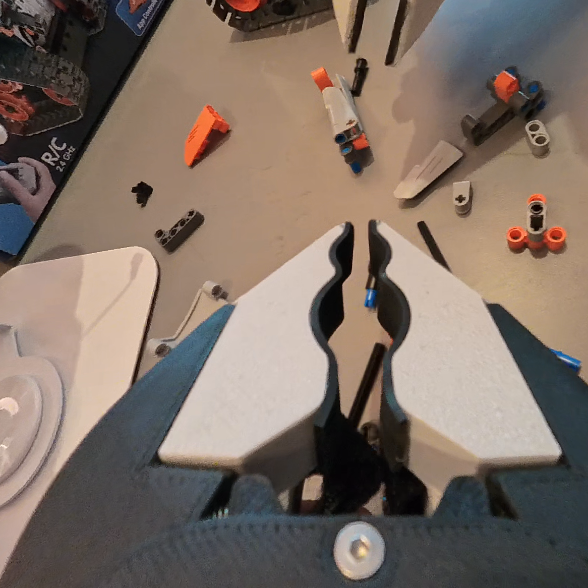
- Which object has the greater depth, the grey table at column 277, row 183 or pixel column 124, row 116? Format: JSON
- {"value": "pixel column 124, row 116"}
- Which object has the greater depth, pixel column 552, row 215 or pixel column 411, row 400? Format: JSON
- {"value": "pixel column 552, row 215"}
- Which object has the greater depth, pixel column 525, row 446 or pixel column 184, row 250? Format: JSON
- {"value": "pixel column 184, row 250"}
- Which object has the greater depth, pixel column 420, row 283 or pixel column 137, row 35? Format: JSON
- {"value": "pixel column 137, row 35"}
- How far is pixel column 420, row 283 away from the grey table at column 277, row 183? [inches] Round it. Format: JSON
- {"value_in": 7}
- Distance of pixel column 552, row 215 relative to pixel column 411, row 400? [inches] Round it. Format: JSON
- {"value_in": 6}
